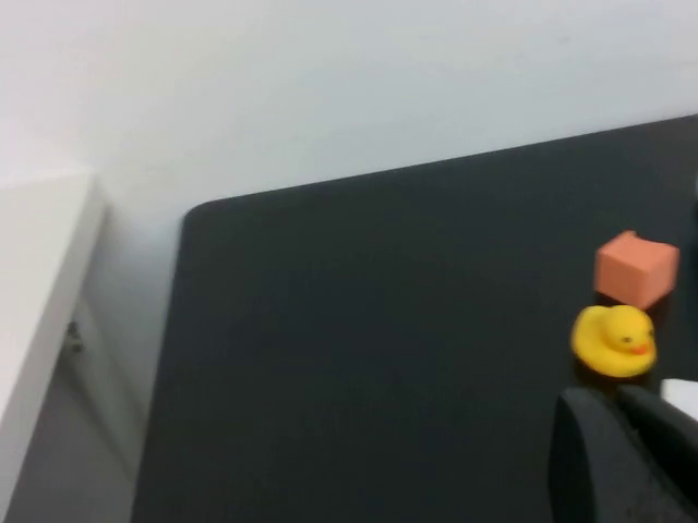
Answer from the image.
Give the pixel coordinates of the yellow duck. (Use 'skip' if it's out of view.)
column 616, row 341

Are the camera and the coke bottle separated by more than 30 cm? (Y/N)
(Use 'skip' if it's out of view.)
skip

